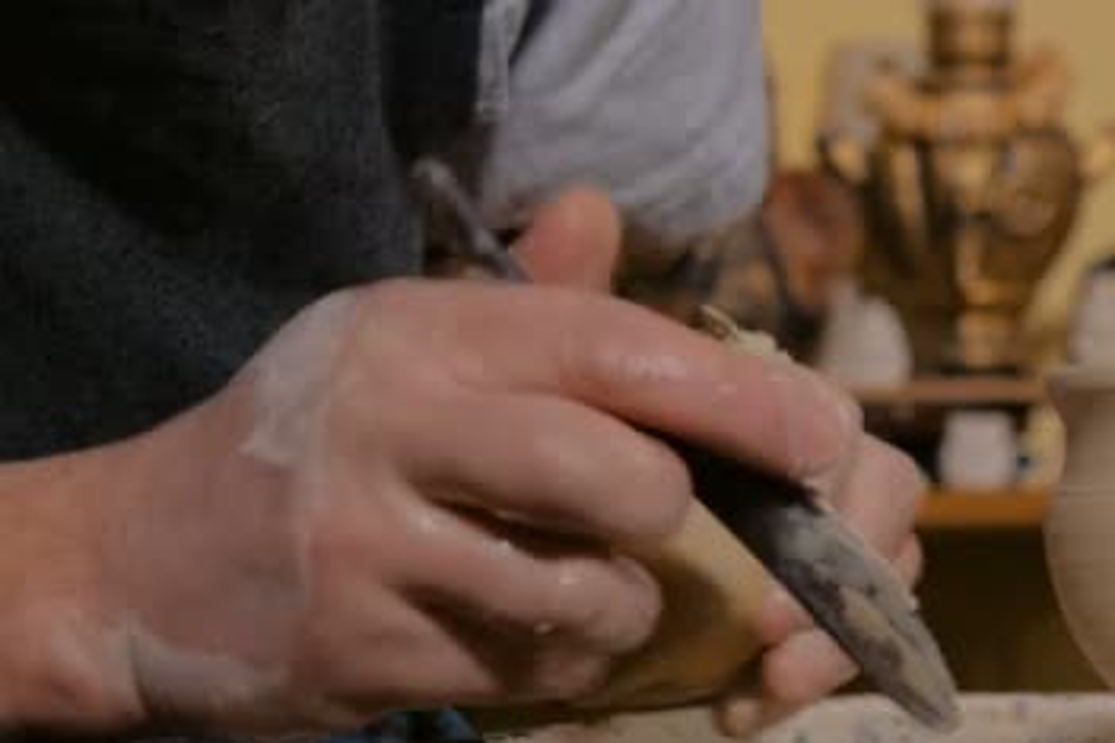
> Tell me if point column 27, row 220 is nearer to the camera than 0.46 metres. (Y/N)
N.
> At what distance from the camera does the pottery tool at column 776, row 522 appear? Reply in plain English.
Approximately 0.82 metres.
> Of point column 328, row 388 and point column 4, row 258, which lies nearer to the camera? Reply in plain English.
Point column 328, row 388 is in front.
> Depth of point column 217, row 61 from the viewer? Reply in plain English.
Its depth is about 1.00 metres.
